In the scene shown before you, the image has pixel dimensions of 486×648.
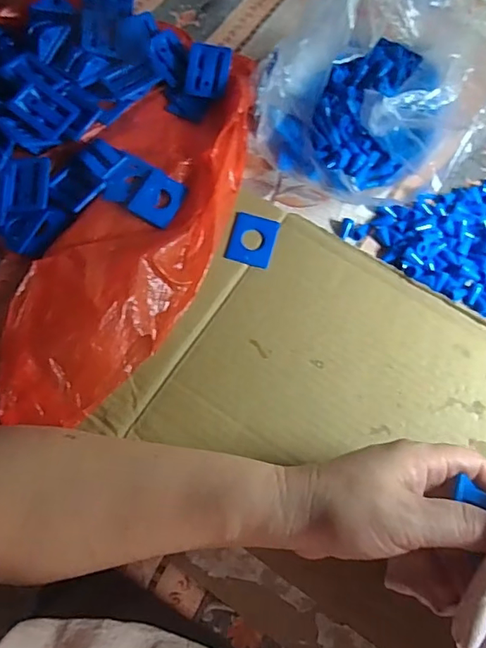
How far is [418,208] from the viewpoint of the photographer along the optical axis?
40.0 cm

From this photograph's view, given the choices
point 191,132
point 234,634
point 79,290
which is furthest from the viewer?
point 191,132

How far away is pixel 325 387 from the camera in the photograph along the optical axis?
0.345 metres

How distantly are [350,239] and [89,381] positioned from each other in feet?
0.725

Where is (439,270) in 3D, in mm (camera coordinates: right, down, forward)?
(148, -41, 376)

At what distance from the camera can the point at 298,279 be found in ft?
1.222

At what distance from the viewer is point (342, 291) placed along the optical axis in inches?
14.57

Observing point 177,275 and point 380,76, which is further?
point 380,76

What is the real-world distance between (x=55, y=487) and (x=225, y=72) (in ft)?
1.164

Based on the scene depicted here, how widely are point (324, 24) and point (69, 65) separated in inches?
9.00

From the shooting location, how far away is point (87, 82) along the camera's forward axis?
422mm

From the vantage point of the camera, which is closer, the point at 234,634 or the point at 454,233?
the point at 234,634

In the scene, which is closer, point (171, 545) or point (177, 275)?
point (171, 545)

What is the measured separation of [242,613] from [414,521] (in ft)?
0.425

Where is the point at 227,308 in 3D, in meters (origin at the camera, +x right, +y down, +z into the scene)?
(-0.012, -0.011, 0.365)

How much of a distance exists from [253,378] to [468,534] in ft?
0.527

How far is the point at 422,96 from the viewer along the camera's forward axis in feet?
1.192

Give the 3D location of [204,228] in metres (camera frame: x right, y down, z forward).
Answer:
(-0.028, -0.071, 0.371)

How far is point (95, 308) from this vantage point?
0.327m

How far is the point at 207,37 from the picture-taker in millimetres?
467

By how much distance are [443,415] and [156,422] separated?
19.6 centimetres

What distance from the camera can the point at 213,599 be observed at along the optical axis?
30.3cm

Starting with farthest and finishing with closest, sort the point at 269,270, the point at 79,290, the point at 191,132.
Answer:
the point at 191,132
the point at 269,270
the point at 79,290
